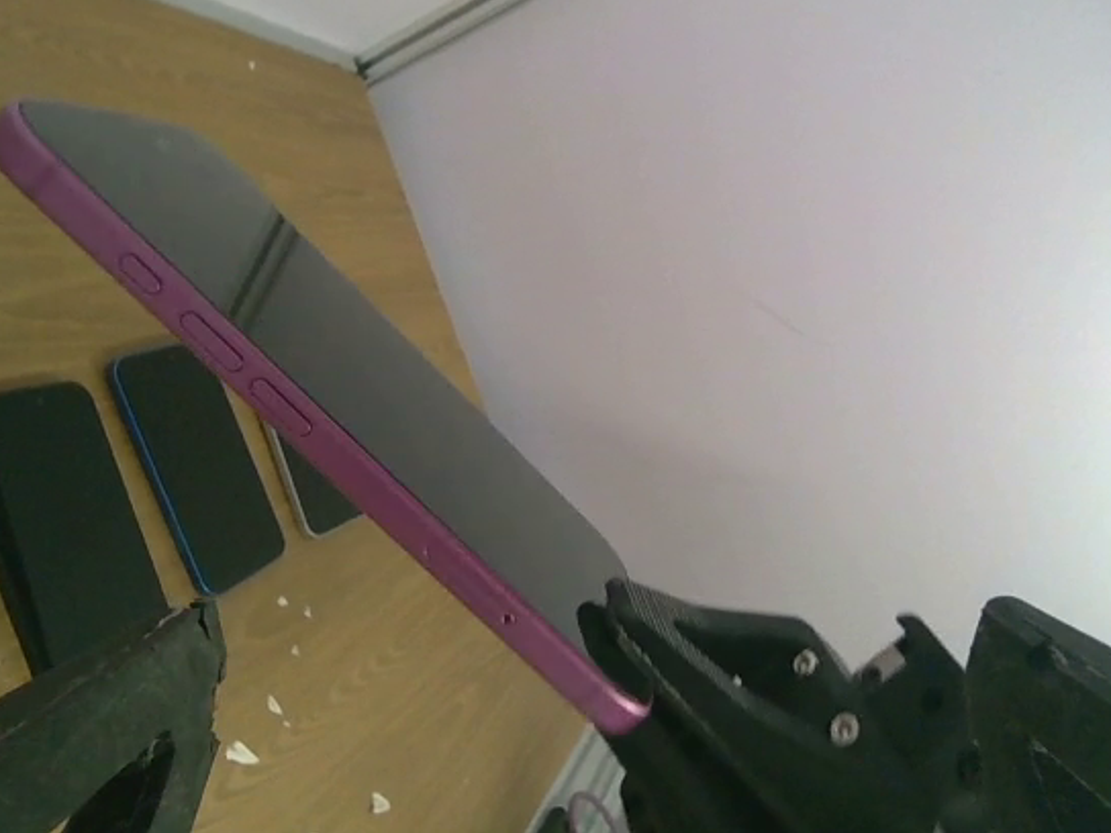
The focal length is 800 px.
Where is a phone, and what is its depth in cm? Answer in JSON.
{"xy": [321, 376], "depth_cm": 13.1}
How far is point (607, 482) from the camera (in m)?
0.86
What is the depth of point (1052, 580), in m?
0.74
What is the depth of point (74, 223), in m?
0.12
